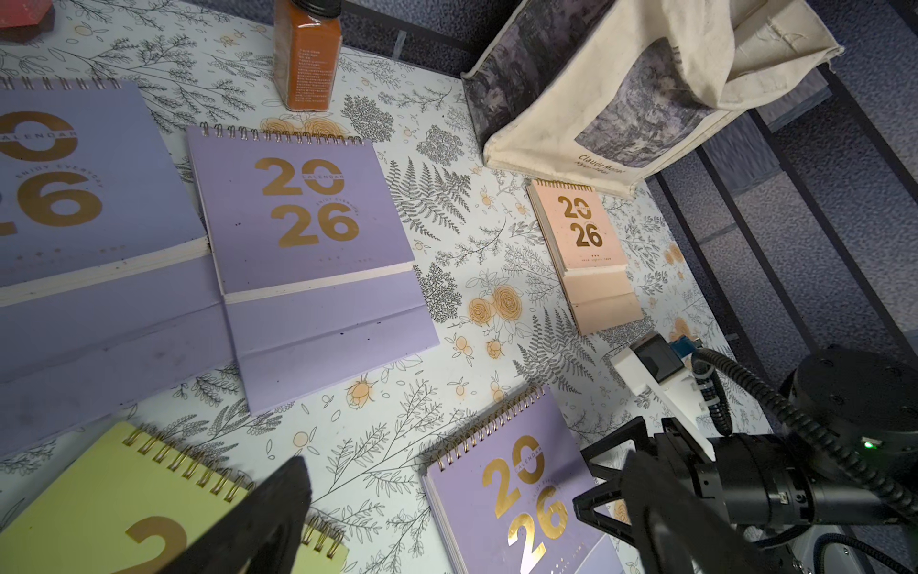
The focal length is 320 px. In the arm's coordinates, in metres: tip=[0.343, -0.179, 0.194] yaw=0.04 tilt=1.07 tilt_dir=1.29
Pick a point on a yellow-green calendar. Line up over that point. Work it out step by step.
Yellow-green calendar: pixel (100, 496)
Spot straight below the gripper: (343, 474)
Error right in the image ≈ -0.122 m
Error up in the image ≈ -0.008 m
Image right, in the arm's axes = (cos(yaw), sin(yaw)) = (cos(0.04), sin(0.04)) = (0.999, 0.040)
Image up, in the arm's axes = (-sin(yaw), cos(yaw)) = (-0.040, 0.999)
Move = error right × image right + error up × image up = -0.122 × (0.999, 0.040) + (-0.008) × (-0.040, 0.999) = (-0.122, -0.013) m
Goal = tip + move = (0.343, -0.179) + (-0.122, -0.013) = (0.221, -0.192) m
Distance to move = √((-0.122)² + (-0.013)²) = 0.123 m
Already lined up (within 0.02 m)? 0.123 ≥ 0.02, so no
